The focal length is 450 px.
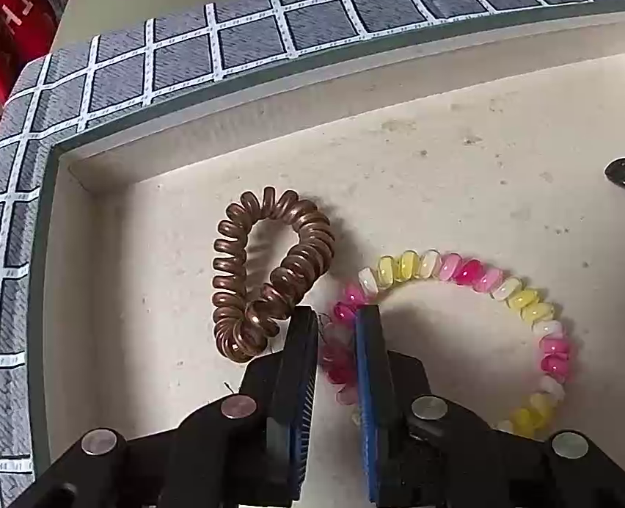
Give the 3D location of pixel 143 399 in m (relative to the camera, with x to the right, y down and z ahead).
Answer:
(-0.055, 0.048, 0.135)

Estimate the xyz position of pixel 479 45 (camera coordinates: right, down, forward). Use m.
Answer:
(0.069, -0.085, 0.164)

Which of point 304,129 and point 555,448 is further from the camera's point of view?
point 304,129

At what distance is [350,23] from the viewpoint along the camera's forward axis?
223mm

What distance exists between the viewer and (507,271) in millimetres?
138

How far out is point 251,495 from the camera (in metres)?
0.069

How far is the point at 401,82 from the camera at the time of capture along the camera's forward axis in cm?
17.1

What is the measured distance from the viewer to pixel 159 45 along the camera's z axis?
0.234 meters

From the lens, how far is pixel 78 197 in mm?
162

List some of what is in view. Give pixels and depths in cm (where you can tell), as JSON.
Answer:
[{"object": "pink-and-yellow bead bracelet", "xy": [479, 278]}, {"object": "cream tray", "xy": [347, 109], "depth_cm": 17.6}, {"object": "brown spiral hair tie", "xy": [271, 271]}]

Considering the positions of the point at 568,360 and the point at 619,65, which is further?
the point at 619,65

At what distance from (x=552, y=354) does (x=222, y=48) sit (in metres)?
0.216

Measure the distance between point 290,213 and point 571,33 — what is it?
0.154 m

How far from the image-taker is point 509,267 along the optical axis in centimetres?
13.9

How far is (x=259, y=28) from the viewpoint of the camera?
0.230 m

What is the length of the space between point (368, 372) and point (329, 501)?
0.050 metres

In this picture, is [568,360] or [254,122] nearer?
[568,360]

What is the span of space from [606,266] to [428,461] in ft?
0.348
